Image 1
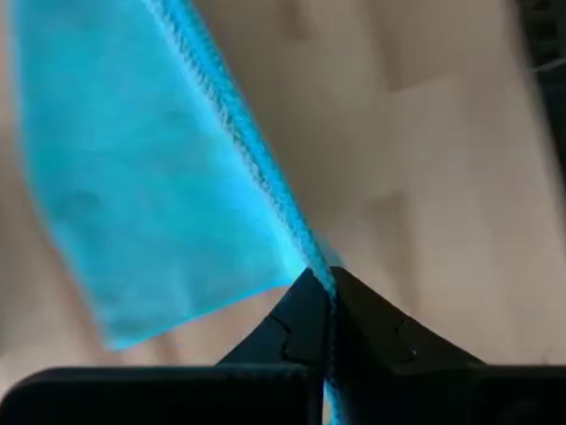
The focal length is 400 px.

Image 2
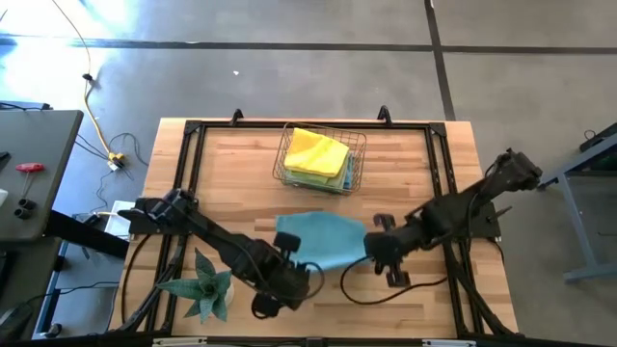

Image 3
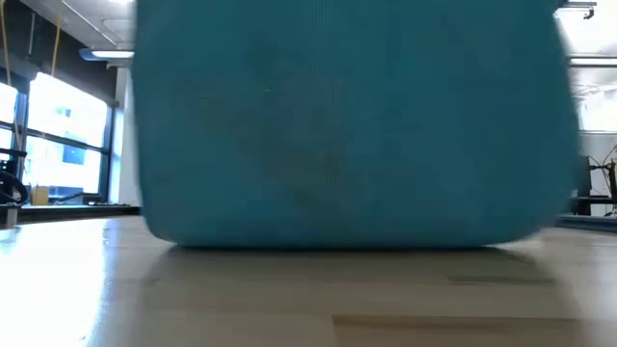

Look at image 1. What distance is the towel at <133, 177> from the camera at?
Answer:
32.4 cm from the camera.
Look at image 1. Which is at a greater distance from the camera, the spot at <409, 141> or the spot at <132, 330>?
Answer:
My answer is the spot at <132, 330>.
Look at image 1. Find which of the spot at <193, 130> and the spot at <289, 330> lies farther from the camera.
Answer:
The spot at <193, 130>, by depth.
